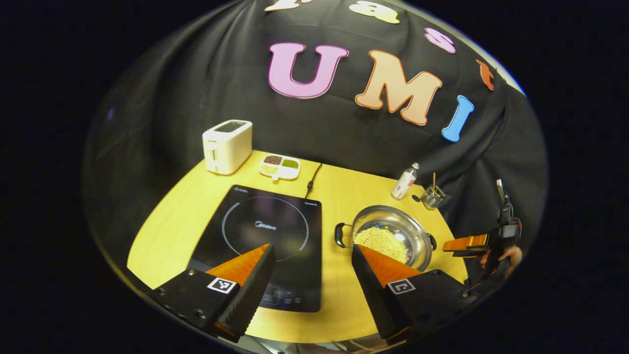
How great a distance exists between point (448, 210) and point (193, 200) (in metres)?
1.415

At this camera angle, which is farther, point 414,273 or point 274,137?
point 274,137

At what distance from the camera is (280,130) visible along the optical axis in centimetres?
62.6

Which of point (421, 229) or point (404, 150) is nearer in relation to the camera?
point (421, 229)

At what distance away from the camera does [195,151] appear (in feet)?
2.154

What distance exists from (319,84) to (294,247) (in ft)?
2.016

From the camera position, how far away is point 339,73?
468mm

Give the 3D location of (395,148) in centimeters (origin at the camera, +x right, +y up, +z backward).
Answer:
(37.7, 16.7, -65.8)

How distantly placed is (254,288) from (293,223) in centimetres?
27.3

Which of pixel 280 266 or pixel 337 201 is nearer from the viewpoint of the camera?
pixel 280 266

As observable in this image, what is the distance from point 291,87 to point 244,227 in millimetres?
575

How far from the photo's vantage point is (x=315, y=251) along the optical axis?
28.8 centimetres

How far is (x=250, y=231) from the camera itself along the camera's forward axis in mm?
296

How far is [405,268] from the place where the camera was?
0.085m

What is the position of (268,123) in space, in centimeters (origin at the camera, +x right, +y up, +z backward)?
(-20.0, 27.2, -60.7)

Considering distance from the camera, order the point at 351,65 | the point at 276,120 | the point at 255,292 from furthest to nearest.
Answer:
the point at 276,120 > the point at 351,65 > the point at 255,292

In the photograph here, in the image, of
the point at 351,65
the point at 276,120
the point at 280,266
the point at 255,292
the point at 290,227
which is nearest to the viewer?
the point at 255,292

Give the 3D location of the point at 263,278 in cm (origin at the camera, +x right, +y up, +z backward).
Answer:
(-3.9, -8.5, -9.2)

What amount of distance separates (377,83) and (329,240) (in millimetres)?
645

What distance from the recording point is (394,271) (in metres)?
0.083

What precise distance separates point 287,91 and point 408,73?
51.5cm

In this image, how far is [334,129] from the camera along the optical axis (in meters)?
0.619

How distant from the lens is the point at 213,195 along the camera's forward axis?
0.393m
